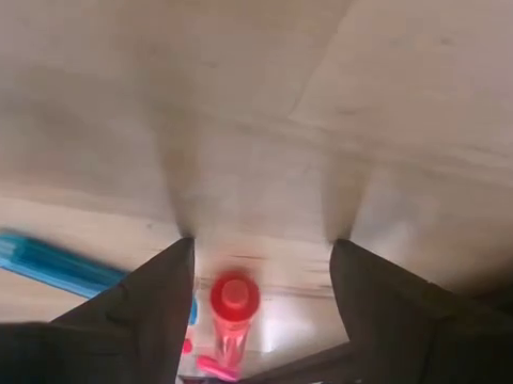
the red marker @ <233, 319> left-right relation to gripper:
left
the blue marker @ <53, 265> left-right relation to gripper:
left
